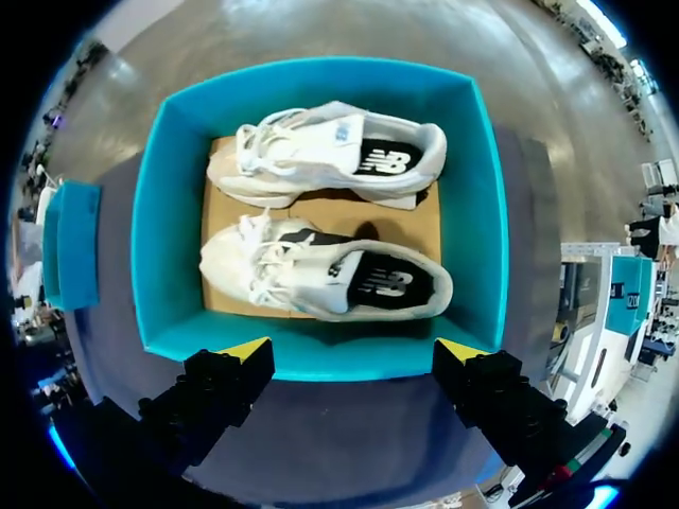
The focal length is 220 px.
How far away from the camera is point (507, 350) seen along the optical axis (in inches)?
12.51

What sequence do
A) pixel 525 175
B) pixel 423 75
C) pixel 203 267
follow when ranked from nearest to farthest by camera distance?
pixel 423 75, pixel 203 267, pixel 525 175

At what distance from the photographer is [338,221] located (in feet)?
0.96

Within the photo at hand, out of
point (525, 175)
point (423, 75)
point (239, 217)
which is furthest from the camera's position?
point (525, 175)

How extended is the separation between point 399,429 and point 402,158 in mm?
431

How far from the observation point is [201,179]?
262 millimetres

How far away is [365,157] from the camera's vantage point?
0.806 ft

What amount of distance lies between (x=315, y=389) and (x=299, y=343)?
0.472 ft

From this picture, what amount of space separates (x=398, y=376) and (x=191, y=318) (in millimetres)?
269

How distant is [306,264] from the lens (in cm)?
19.3

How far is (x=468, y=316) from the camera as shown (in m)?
0.22

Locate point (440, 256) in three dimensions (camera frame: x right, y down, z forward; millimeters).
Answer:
(122, -6, 299)

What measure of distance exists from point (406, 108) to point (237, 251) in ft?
0.87

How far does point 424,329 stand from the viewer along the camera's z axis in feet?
0.80

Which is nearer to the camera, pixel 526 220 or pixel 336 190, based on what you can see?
pixel 336 190

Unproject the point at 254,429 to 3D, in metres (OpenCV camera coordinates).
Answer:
(-0.187, 0.317, 0.297)

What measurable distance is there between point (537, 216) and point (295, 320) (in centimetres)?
45.9

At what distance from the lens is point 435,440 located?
316 millimetres

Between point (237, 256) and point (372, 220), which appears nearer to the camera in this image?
point (237, 256)

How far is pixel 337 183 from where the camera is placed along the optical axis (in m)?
0.21

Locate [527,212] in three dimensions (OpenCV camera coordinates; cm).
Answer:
(32.0, -8.8, 31.4)

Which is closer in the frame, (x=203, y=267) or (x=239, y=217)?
(x=203, y=267)

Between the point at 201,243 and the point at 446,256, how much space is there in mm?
352
